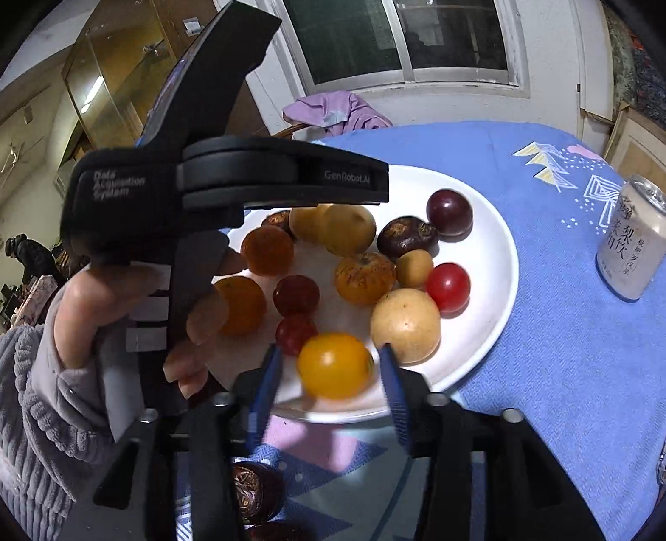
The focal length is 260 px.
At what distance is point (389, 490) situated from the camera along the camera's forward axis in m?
0.101

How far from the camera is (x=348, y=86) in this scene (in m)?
1.134

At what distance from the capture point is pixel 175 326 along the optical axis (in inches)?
3.61

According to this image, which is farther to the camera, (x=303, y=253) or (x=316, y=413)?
(x=303, y=253)

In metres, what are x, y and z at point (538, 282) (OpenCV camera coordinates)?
(0.159, 0.007, 0.157)

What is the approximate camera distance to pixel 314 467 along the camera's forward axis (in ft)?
0.395

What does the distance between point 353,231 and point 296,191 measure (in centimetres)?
12.1

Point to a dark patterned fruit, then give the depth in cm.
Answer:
(256, 491), 9.9 cm

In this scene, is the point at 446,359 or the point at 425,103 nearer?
the point at 446,359

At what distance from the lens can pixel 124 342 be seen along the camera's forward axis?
7.3 cm

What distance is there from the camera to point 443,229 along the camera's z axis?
0.193 meters

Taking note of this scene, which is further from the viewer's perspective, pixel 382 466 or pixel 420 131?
pixel 420 131

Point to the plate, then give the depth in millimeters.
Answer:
(496,266), 154 millimeters

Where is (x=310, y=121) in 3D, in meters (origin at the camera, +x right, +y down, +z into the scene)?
(-0.090, -0.621, 0.957)

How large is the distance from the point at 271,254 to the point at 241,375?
0.127 m

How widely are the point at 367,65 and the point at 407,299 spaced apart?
1400mm

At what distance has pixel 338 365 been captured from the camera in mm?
112

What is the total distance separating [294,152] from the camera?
75mm

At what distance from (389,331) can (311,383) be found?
4.9 centimetres

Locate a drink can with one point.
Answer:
(632, 245)

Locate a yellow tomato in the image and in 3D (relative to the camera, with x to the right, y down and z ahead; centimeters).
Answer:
(335, 365), at (0.1, 4.3, 11.2)
